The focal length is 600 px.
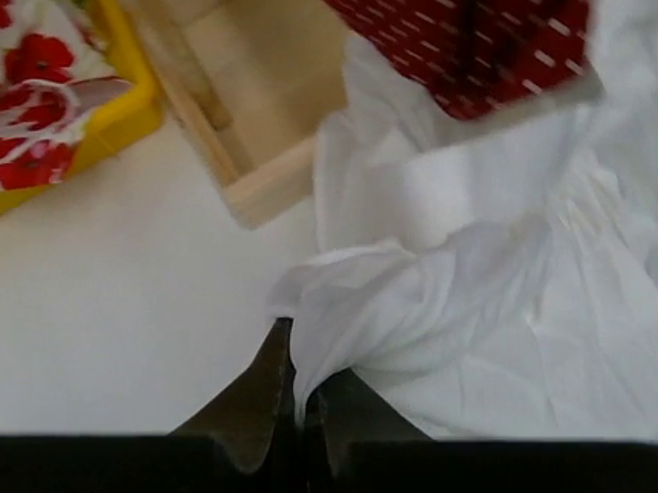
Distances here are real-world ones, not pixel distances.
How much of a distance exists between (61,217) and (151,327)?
13.8 cm

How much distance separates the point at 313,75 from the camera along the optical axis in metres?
0.516

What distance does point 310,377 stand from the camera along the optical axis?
104 mm

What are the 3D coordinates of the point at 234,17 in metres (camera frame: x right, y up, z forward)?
(-0.088, 0.213, 0.554)

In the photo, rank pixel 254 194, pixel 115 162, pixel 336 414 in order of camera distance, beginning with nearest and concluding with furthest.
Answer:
pixel 336 414
pixel 254 194
pixel 115 162

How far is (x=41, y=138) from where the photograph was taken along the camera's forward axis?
462 millimetres

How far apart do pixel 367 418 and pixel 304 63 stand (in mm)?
475

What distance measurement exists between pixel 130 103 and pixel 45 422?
0.258m

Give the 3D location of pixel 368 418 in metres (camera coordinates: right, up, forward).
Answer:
(0.006, -0.025, 0.086)

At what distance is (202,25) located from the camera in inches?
21.98

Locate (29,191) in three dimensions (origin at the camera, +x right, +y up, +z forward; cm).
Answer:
(-26.3, 4.8, 51.5)

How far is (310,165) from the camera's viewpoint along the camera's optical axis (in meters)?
0.444

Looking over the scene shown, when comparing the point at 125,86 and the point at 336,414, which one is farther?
the point at 125,86

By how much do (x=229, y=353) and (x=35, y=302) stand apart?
0.177m

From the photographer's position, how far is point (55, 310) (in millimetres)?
479

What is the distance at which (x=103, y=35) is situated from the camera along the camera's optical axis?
54.4 cm

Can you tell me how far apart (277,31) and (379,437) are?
1.687ft

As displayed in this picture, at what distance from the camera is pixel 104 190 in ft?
1.682

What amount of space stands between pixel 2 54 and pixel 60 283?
0.662 feet

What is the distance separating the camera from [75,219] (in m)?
0.507

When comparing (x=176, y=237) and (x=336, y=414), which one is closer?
(x=336, y=414)

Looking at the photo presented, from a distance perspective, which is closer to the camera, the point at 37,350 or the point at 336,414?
the point at 336,414

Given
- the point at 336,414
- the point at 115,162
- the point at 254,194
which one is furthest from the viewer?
the point at 115,162
